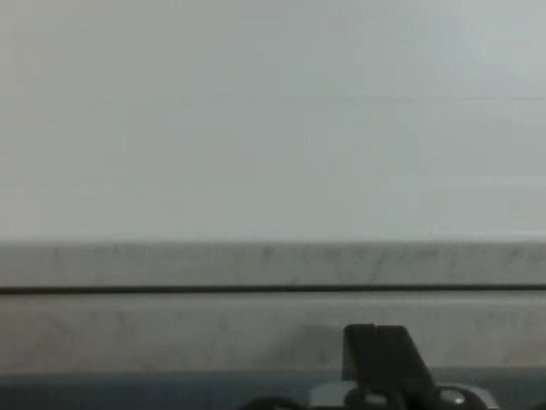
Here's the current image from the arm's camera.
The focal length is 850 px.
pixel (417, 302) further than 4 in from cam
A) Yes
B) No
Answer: A)
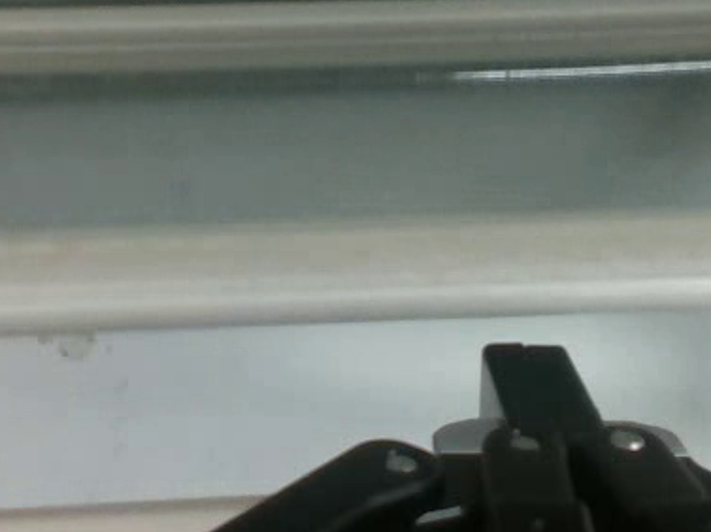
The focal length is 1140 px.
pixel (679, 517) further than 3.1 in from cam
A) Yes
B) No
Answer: A)
